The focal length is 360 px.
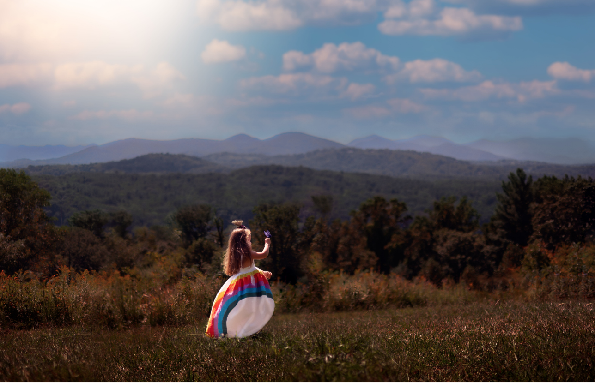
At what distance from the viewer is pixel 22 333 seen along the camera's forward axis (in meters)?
5.59

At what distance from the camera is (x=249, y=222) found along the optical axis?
578 inches

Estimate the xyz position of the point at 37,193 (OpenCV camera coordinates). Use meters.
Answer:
(-10.49, 0.07, 14.53)

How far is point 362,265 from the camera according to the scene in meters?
42.3

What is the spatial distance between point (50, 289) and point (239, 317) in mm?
4640

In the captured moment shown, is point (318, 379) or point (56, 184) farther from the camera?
point (56, 184)

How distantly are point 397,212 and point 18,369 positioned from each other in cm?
4972

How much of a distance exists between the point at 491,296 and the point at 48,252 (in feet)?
53.9

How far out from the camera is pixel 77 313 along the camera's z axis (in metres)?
6.73

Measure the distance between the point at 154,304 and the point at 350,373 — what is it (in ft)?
18.7

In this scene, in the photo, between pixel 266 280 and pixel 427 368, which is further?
pixel 266 280

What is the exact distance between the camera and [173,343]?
4.32 m

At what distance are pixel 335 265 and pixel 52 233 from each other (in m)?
32.4

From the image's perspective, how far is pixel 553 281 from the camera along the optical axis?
10227 millimetres

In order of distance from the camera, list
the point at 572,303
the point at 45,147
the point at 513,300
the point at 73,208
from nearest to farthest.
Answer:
the point at 572,303 < the point at 513,300 < the point at 45,147 < the point at 73,208

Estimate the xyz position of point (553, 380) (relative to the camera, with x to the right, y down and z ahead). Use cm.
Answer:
(203, 151, 286)

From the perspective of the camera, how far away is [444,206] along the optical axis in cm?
4747

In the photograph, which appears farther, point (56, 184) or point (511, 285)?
point (56, 184)

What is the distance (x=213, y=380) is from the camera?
10.6 feet

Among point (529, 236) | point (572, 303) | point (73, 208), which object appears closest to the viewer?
point (572, 303)

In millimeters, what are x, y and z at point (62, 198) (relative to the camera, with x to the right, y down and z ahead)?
(-39582, 1129, 60656)

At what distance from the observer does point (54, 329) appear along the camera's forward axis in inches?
230

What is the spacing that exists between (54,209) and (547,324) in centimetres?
5678
